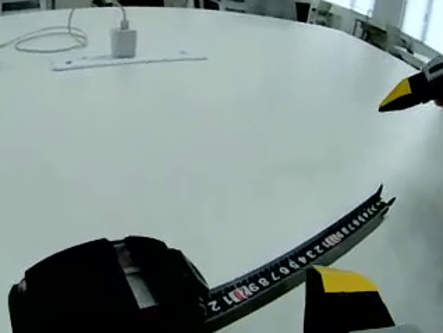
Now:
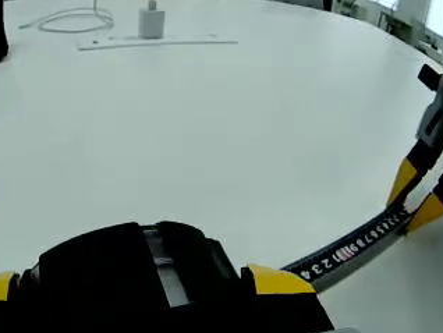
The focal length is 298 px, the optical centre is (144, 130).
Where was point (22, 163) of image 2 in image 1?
[2, 184]
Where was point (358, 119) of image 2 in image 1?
[328, 129]
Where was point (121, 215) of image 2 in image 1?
[96, 231]
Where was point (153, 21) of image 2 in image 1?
[126, 40]
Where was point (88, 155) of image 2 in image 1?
[64, 175]
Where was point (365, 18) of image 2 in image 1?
[340, 26]
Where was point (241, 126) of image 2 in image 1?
[211, 142]
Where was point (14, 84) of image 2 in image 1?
out of view
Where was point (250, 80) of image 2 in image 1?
[220, 95]
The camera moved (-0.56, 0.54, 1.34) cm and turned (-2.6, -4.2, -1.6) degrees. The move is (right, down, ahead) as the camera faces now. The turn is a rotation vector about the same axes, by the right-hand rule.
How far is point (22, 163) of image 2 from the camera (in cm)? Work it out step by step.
In image 1: (2, 184)
Lens distortion: too large to triangulate
Estimated depth ≈ 23.2 cm
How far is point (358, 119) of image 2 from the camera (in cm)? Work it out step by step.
In image 1: (328, 129)
Lens distortion: too large to triangulate
Estimated depth ≈ 32.8 cm
